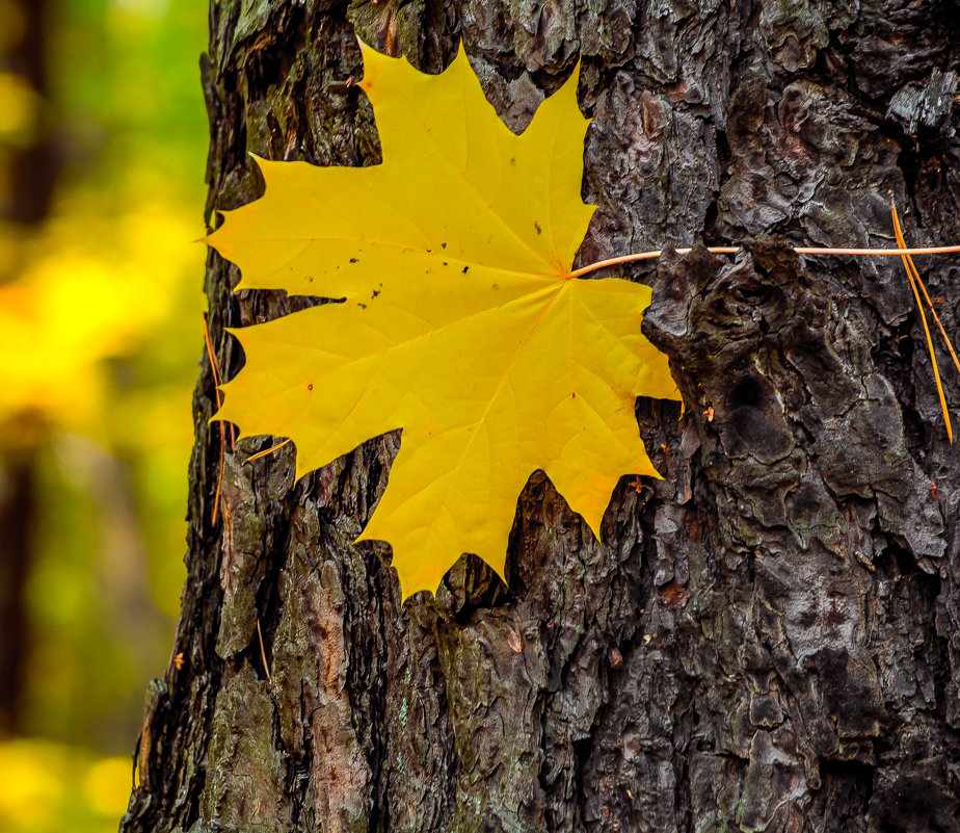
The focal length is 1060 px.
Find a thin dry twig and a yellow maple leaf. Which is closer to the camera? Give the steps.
Thin dry twig: pixel (263, 654), depth ≈ 28.6 cm
Yellow maple leaf: pixel (445, 318), depth ≈ 24.6 cm
Compare the depths: 24.6 < 28.6
Answer: yellow maple leaf
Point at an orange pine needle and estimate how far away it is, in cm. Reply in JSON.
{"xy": [924, 318], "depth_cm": 24.2}
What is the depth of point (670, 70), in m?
0.252
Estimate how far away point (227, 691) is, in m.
0.289
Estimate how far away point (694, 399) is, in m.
0.239
